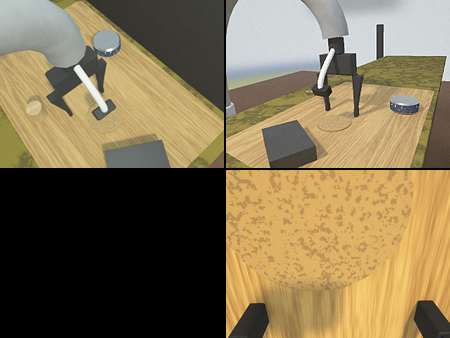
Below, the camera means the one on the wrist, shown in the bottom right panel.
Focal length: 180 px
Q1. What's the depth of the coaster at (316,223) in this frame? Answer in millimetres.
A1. Looks like 87 mm.

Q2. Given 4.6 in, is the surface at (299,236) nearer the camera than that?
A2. yes

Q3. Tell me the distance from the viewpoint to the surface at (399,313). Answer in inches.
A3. About 4.7 in from the camera.

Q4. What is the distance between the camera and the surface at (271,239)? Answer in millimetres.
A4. It's 91 mm away.

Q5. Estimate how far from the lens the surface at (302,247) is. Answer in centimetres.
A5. Estimated at 9.3 cm.

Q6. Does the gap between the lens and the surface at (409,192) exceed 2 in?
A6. yes

